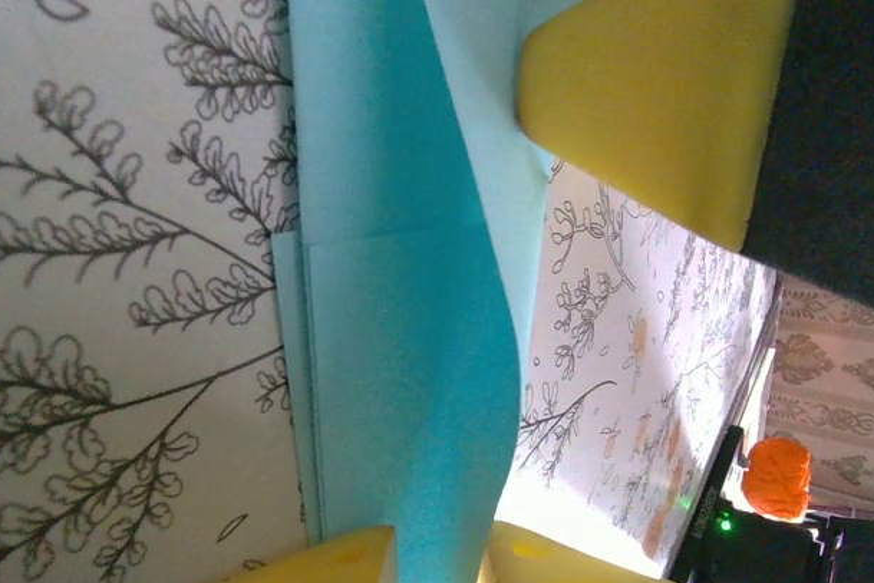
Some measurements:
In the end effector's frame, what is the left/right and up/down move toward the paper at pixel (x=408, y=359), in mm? left: 5 mm, then up: 31 mm
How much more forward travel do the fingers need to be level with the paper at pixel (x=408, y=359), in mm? about 10 mm
